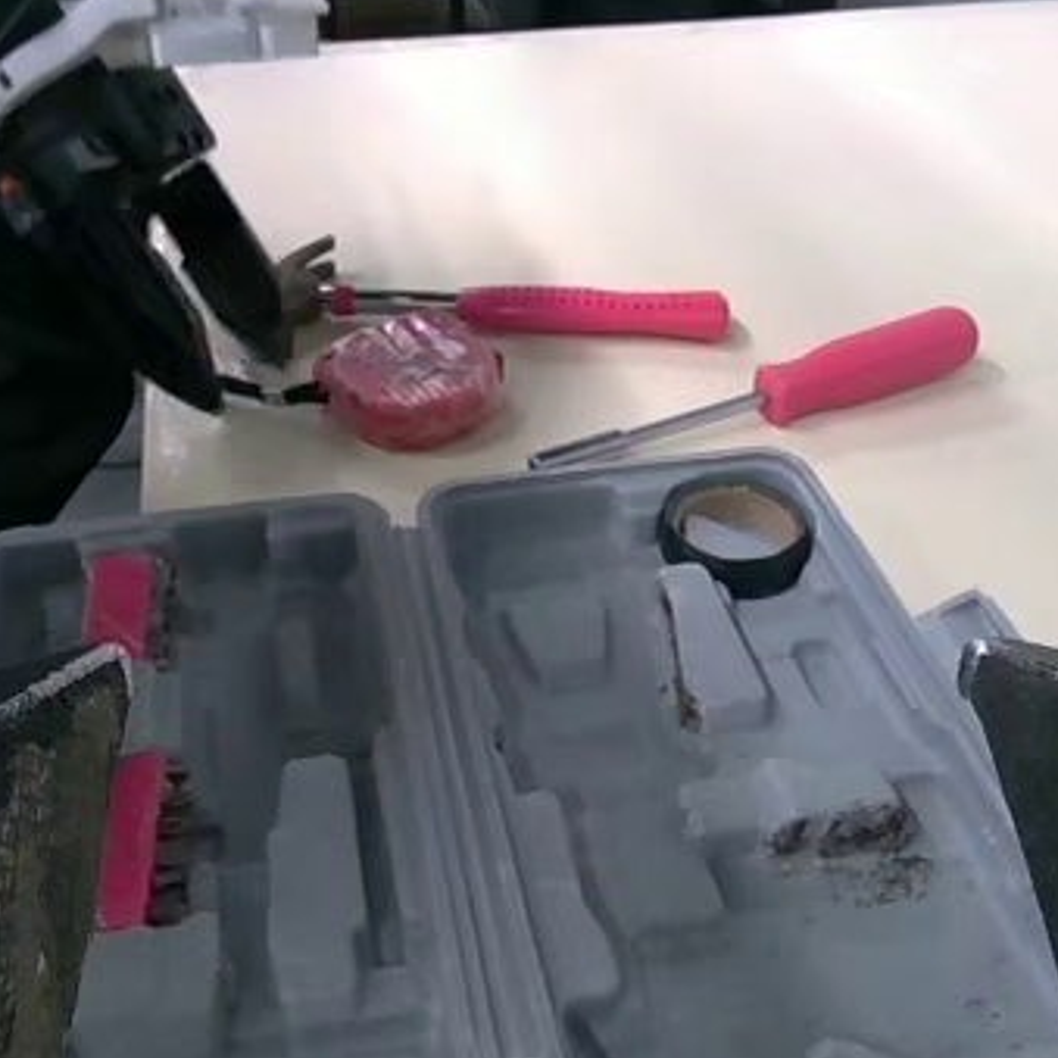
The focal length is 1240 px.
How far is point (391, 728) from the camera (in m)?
0.303
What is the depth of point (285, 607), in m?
0.335
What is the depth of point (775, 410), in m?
0.414
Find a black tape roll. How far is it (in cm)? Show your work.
Position in the image: (759, 516)
Endpoints: (670, 499), (803, 568)
Span in pixels = √((803 − 670)² + (568 − 499)²) = 150 px
Physical span ≈ 4.4 cm
Distance from the camera = focal length × physical span ÷ span in pixels = 1240 × 4.4 ÷ 150 = 36.4 cm
